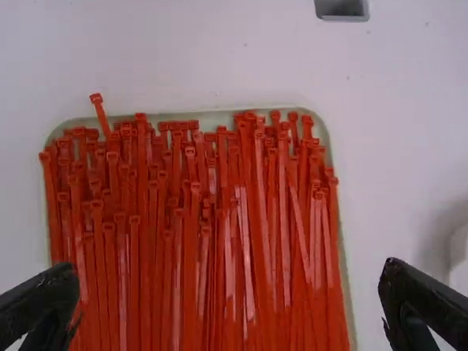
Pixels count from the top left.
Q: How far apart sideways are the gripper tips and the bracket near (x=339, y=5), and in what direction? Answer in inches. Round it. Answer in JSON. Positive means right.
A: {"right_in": 5}
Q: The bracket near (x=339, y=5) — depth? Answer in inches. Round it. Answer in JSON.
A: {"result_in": 14}
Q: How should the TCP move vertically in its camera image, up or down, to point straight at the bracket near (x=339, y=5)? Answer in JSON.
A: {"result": "up"}
